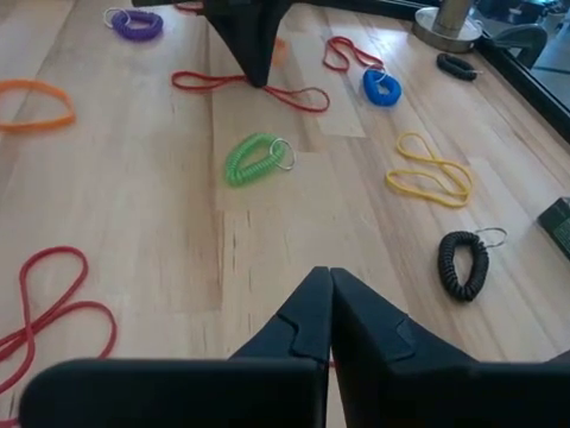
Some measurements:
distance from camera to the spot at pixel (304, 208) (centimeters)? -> About 26.9cm.
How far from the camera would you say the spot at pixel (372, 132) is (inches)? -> Maybe 13.8in.
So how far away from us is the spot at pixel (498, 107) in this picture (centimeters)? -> Depth: 43.7cm.
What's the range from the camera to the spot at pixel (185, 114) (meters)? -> Close to 0.317m.
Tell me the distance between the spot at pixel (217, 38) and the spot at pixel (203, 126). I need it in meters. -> That's roughly 0.161m.
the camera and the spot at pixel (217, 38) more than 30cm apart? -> Yep
